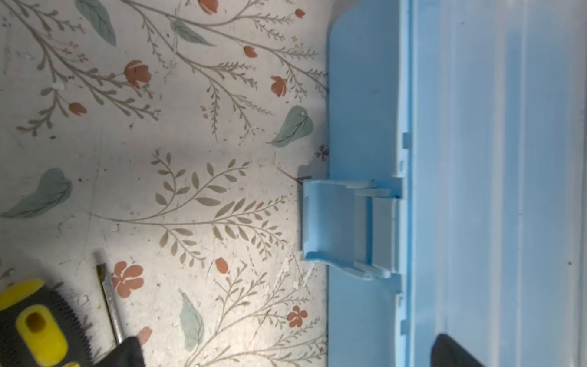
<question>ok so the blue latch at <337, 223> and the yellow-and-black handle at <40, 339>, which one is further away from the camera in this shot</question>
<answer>blue latch</answer>
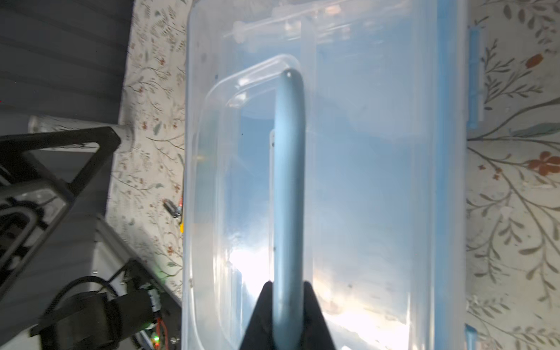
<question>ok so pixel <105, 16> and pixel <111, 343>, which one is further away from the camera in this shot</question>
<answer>pixel <105, 16></answer>
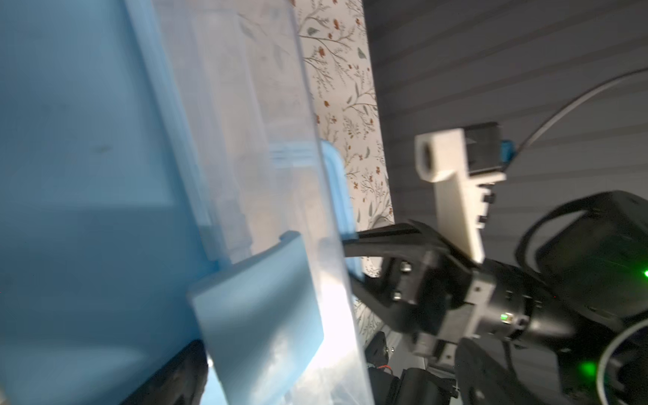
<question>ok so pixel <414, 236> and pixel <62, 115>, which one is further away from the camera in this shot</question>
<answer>pixel <414, 236></answer>
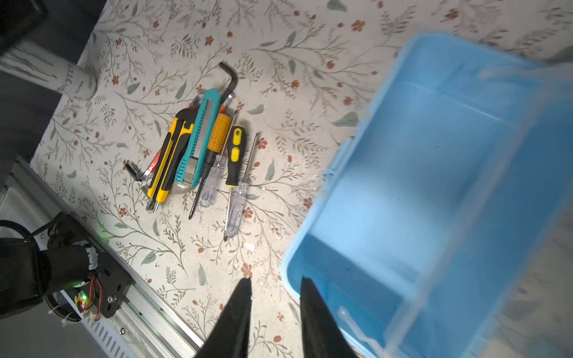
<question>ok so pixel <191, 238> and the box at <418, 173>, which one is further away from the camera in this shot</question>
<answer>pixel <191, 238></answer>
